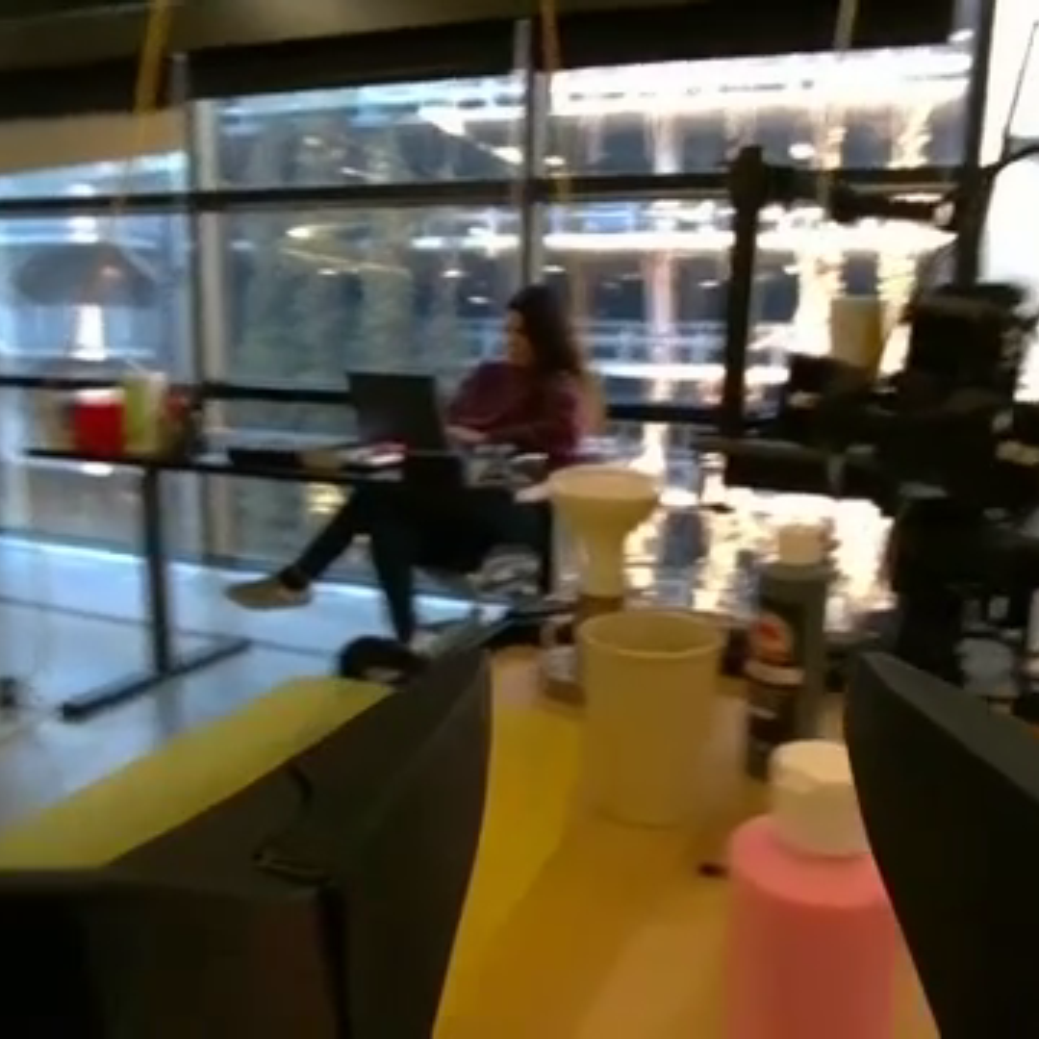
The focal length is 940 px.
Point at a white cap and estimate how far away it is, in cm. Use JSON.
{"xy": [812, 774], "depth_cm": 24.8}
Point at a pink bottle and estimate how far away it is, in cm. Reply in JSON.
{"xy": [812, 939], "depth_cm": 24.0}
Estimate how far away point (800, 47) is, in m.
3.249
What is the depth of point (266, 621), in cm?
369.5
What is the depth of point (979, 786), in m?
0.077
